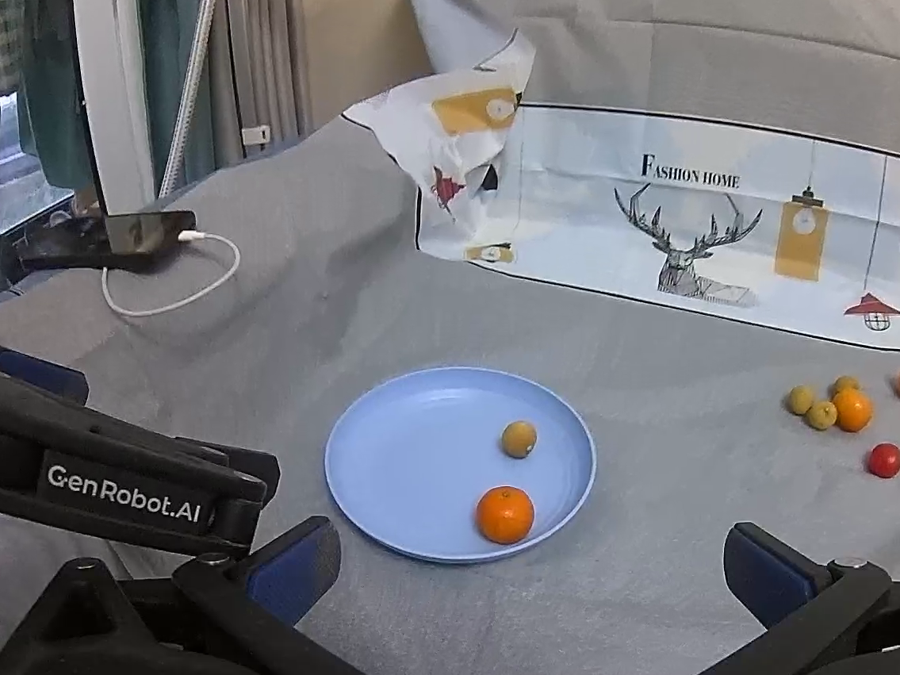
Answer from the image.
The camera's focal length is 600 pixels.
> What width must the gripper clear to close on the orange near (505, 512)?
A) 4 cm
B) 16 cm
C) 10 cm
D) 6 cm
A) 4 cm
> Could you estimate how far the grey cloth near (333, 305) is from the camera?
A) 52 cm
B) 223 cm
C) 108 cm
A) 52 cm
